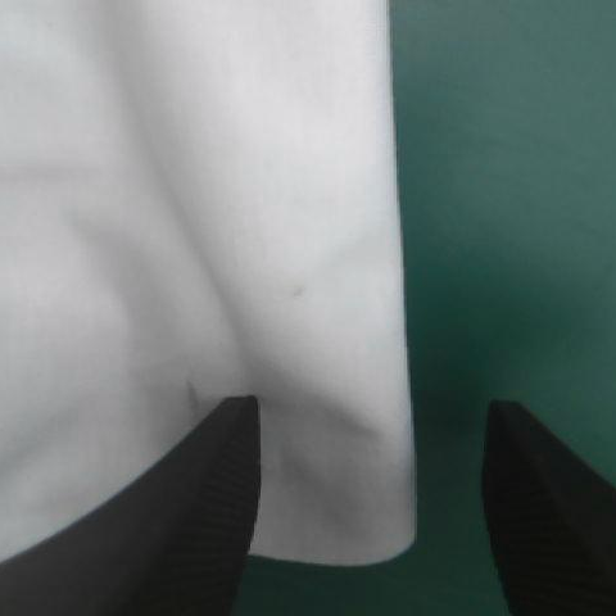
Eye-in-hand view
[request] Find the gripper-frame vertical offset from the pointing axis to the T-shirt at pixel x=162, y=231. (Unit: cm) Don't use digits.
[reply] up: four centimetres
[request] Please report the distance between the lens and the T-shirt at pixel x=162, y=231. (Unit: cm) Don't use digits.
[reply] thirteen centimetres
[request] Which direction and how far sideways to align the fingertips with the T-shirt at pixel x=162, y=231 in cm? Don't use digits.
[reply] left: four centimetres
